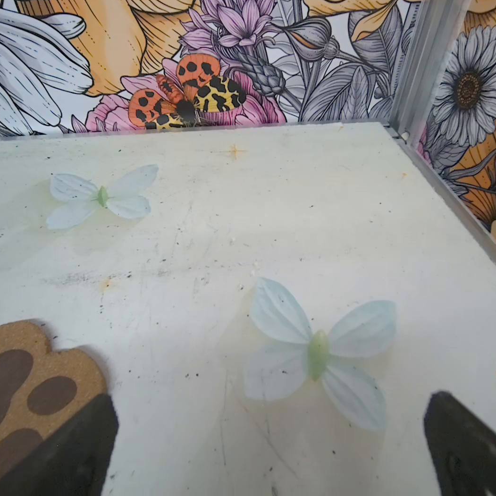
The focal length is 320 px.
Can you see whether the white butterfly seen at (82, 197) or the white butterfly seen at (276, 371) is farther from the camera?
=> the white butterfly seen at (82, 197)
